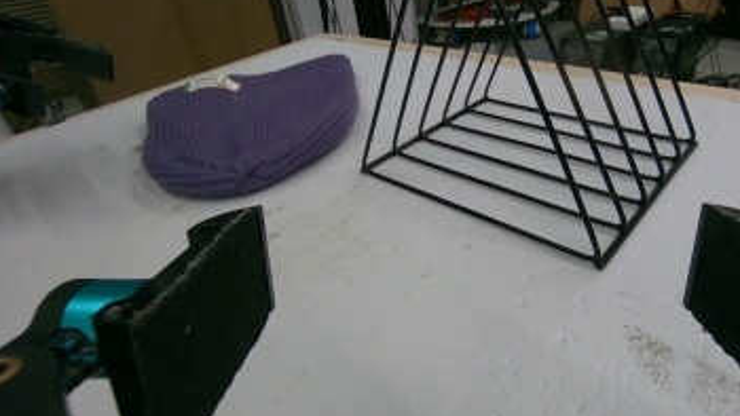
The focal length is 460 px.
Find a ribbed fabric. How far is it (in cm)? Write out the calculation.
Location: (231, 138)
Edge pixels: (142, 156), (356, 109)
Size in pixels = √((356 - 142)² + (156 - 109)²) = 219 px
True size ≈ 18.2 cm
Distance = focal length × true size / size in pixels = 460 × 18.2 / 219 = 38.2 cm
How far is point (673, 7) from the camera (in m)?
2.21
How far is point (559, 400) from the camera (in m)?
0.18
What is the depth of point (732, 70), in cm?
209.2
